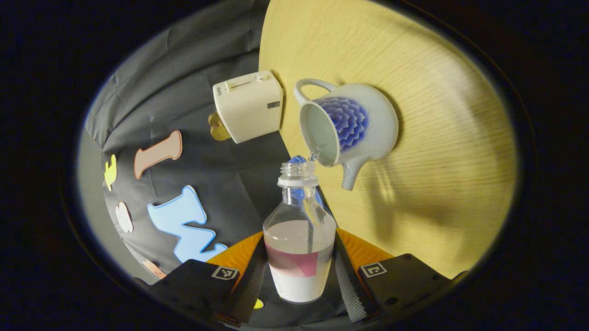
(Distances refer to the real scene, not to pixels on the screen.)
- Distance (the point at (275, 82), the point at (299, 153)): 23.4 cm
- est. distance the point at (331, 236) to the point at (181, 177): 58.9 cm
- range the point at (355, 267) to the point at (254, 264): 6.8 cm
- the point at (331, 236) camera depth: 10.3 cm
- farther item, the point at (254, 264) vs the point at (181, 177): The point at (181, 177)
- the point at (275, 82) rearward offset from the point at (355, 267): 22.4 cm
- depth of the point at (299, 153): 42.5 cm
- depth to the point at (305, 263): 9.2 cm
